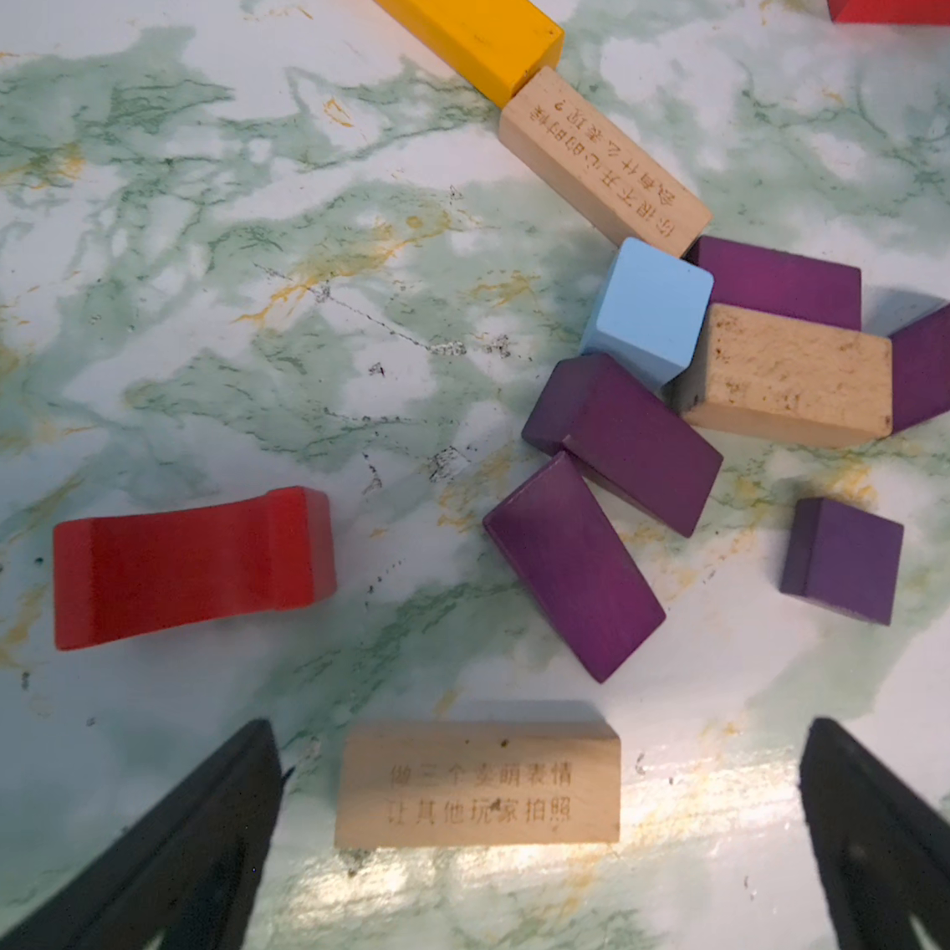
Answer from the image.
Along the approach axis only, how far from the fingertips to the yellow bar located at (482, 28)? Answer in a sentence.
Counting only the direction the gripper points, the yellow bar located at (482, 28) is ahead of the jaw tips by 16.5cm.
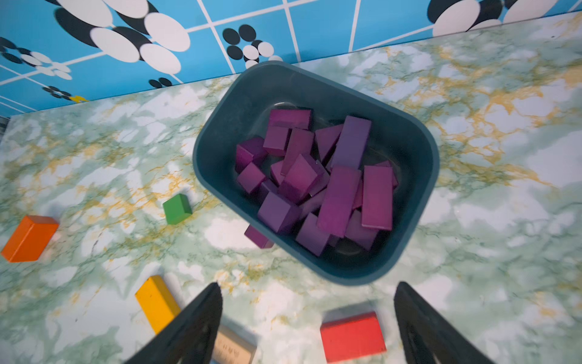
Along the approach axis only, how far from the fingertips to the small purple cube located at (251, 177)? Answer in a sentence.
Counting only the direction the gripper points, the small purple cube located at (251, 177) is ahead of the jaw tips by 16.2cm.
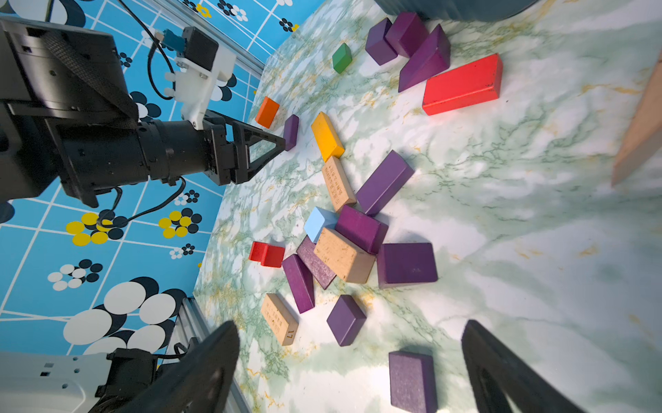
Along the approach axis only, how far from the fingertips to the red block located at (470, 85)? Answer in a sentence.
Counting only the direction the gripper points, the red block located at (470, 85) is ahead of the jaw tips by 14.5cm.
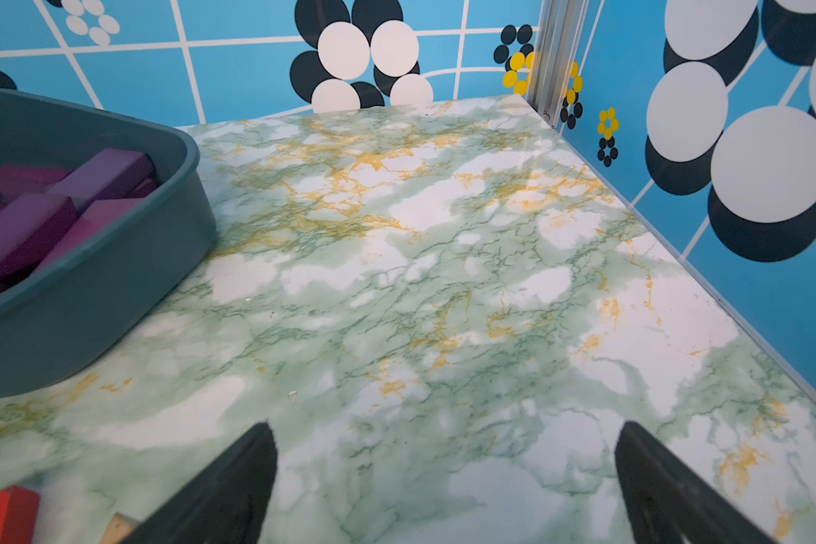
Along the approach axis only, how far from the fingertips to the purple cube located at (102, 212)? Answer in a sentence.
Counting only the direction the gripper points, the purple cube located at (102, 212) is ahead of the jaw tips by 12.7cm.
